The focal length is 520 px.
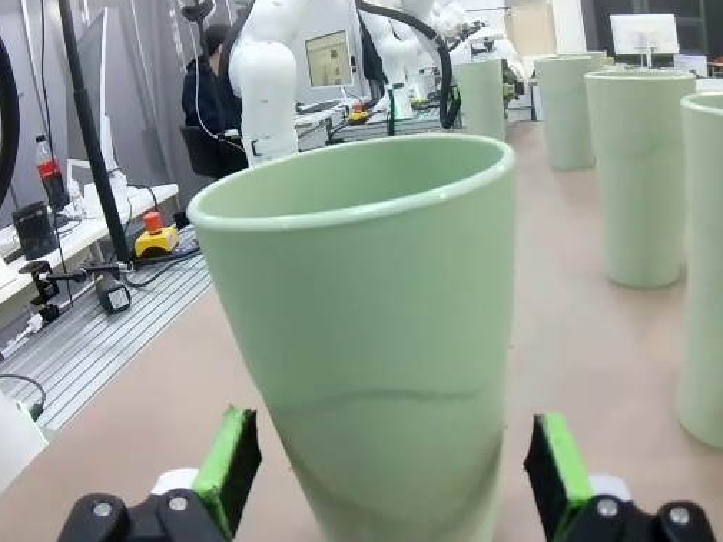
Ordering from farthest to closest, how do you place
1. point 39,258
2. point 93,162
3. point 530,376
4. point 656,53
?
point 656,53, point 39,258, point 93,162, point 530,376

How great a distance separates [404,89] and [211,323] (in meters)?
2.281

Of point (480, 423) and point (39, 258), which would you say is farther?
point (39, 258)

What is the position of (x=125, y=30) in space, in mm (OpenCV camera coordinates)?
(-2061, -2086, 3827)

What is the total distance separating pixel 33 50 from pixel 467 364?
13.757ft

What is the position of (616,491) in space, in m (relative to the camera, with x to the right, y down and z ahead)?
(0.056, 0.048, 0.097)

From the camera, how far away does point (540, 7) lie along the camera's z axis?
2099mm

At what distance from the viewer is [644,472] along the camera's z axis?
0.210 metres

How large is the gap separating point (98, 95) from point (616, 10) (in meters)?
5.799

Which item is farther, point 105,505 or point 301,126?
point 301,126

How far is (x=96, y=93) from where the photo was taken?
989 mm

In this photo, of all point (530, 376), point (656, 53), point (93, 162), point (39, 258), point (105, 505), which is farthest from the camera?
point (656, 53)

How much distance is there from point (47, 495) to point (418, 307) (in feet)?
0.935

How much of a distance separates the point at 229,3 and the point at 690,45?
17.029 feet

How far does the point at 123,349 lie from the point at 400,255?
743 mm

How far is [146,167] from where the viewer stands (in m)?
4.256

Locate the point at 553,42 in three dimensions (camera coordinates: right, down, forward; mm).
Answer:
(911, -1080, 2160)

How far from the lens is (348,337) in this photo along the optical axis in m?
0.109

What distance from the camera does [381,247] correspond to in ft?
0.329

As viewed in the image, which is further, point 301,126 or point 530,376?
point 301,126

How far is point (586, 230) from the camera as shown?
494 mm

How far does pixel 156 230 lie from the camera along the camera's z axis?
1.066 meters

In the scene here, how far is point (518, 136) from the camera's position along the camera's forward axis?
99.5cm
